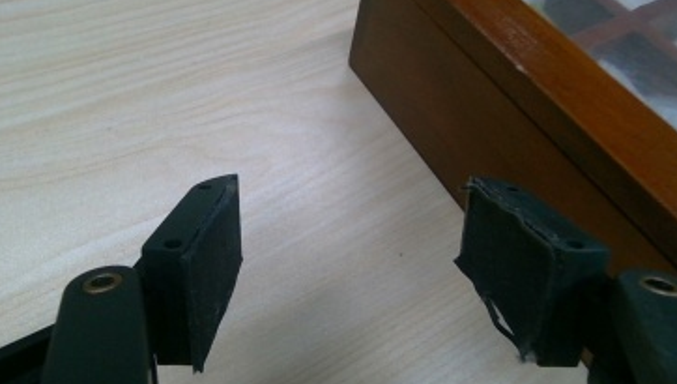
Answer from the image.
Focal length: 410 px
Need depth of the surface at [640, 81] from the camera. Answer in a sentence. From where the picture was taken, the surface at [640, 81] is about 0.133 meters away.
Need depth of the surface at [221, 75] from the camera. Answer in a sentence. From where the picture was taken, the surface at [221, 75] is about 0.174 meters away.
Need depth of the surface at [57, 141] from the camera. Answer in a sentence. From where the picture was taken, the surface at [57, 141] is about 0.148 meters away.
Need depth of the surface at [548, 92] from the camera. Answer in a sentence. From where the picture was taken, the surface at [548, 92] is about 0.106 meters away.
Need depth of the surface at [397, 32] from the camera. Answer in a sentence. From where the picture was taken, the surface at [397, 32] is about 0.147 meters away.
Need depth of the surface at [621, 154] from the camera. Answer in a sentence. From where the picture was taken, the surface at [621, 154] is about 0.099 meters away.
